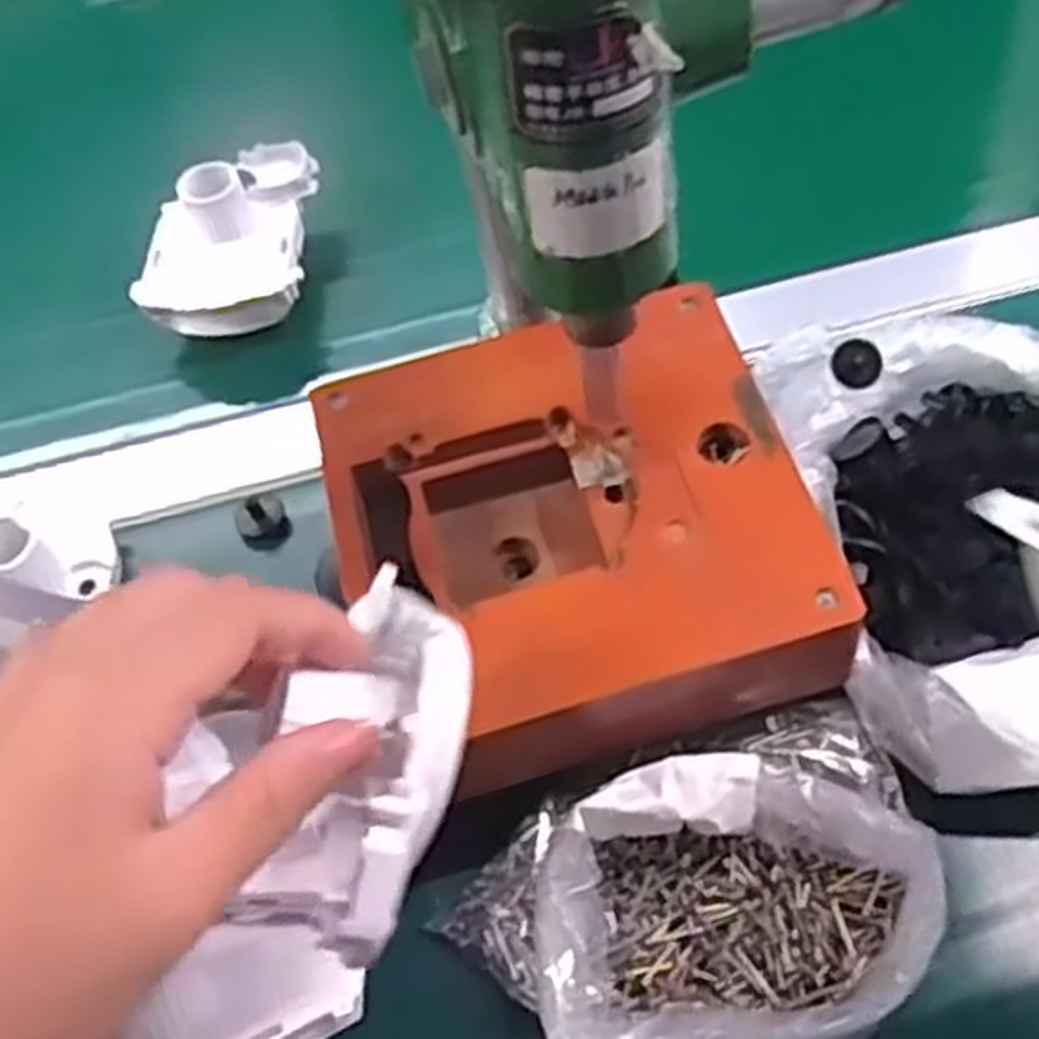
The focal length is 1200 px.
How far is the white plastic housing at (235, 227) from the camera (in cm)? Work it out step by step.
Endpoints: (239, 152), (239, 336)
Physical span ≈ 8.3 cm
Span in the image = 336 - 152 = 184 px
Distance = focal length × physical span / span in the image = 1200 × 8.3 / 184 = 54.1 cm
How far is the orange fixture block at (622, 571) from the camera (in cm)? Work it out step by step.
Endpoints: (340, 592), (792, 458)
Physical span ≈ 16.3 cm
Span in the image = √((792 - 340)² + (592 - 458)²) = 471 px
Distance = focal length × physical span / span in the image = 1200 × 16.3 / 471 = 41.5 cm
